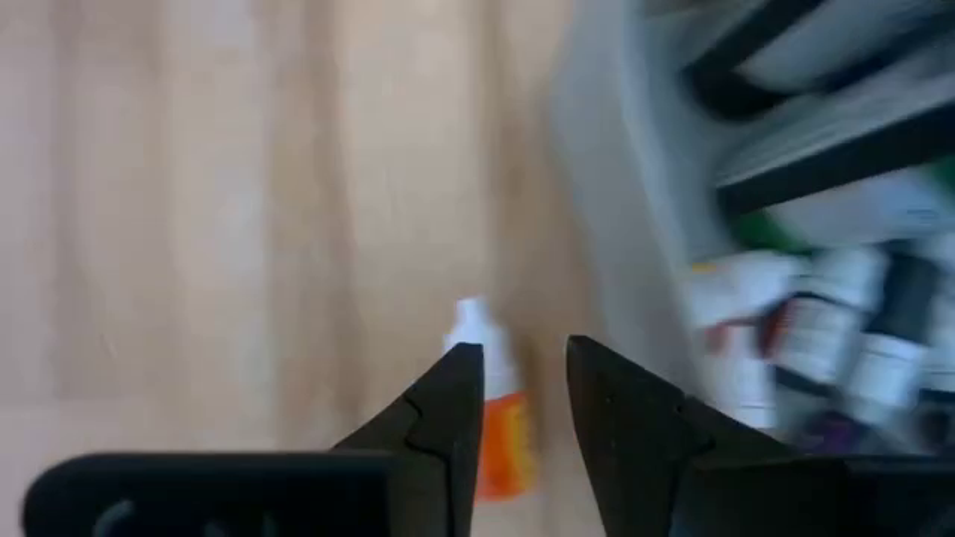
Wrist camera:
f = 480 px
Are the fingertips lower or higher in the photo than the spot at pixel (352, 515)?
Higher.
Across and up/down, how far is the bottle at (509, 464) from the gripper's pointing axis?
Left 0.3 centimeters, down 3.8 centimeters.
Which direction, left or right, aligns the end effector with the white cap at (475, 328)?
Left.
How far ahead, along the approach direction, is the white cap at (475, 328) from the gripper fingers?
2.4 centimeters.
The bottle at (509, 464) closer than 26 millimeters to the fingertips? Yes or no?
No.
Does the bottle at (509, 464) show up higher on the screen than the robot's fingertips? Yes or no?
No.
